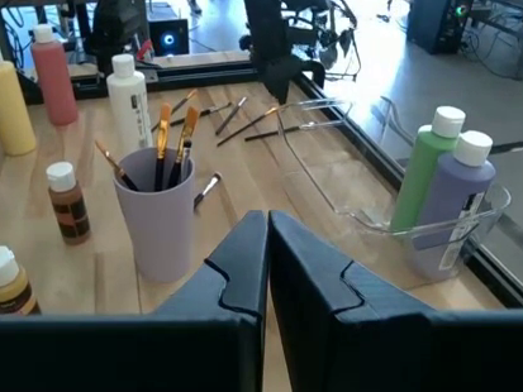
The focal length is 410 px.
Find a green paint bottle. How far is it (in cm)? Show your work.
Pixel: (436, 139)
Opposite edges: (406, 229), (447, 107)
Size in the image = sqrt((447 - 406)**2 + (229 - 107)**2) = 129 px
Actual size ~ 13.9 cm
Depth = focal length * actual size / size in the image = 410 * 13.9 / 129 = 44.2 cm
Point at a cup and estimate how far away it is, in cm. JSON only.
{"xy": [157, 213], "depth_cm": 37.0}
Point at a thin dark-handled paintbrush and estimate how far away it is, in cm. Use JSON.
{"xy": [166, 106], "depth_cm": 40.6}
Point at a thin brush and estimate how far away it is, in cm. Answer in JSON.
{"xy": [191, 119], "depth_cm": 38.9}
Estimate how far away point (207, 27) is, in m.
3.732
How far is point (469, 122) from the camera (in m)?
2.444
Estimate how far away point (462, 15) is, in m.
3.177
